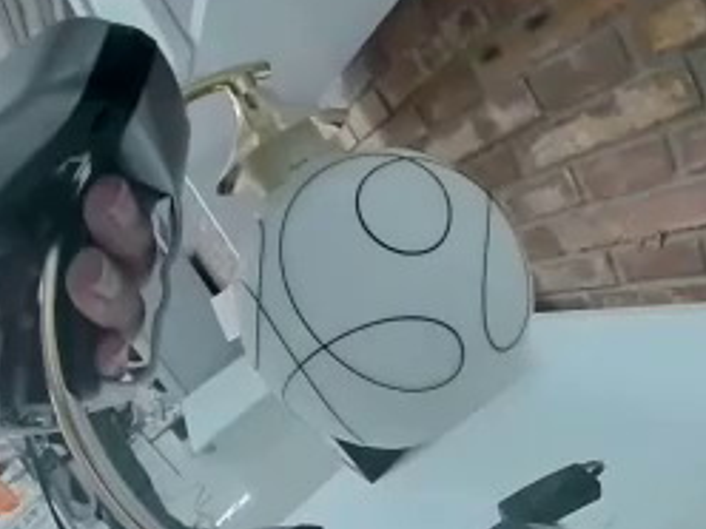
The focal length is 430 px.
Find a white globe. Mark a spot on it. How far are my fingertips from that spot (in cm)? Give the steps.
Where the fingertips would meet: at (392, 517), depth ≈ 10.7 cm
White globe: at (385, 288), depth ≈ 14.1 cm
Forward = object depth - fingertip depth = 14.1 - 10.7 = 3.4 cm
Right of the fingertips ≈ -0.4 cm
Down from the fingertips ≈ -6.2 cm
Total distance = sqrt(forward^2 + right^2 + down^2) = sqrt(3.4^2 + (-0.4)^2 + (-6.2)^2) = 7.1 cm
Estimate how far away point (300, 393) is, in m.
0.15
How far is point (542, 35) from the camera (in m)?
0.40
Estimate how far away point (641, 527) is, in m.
0.31
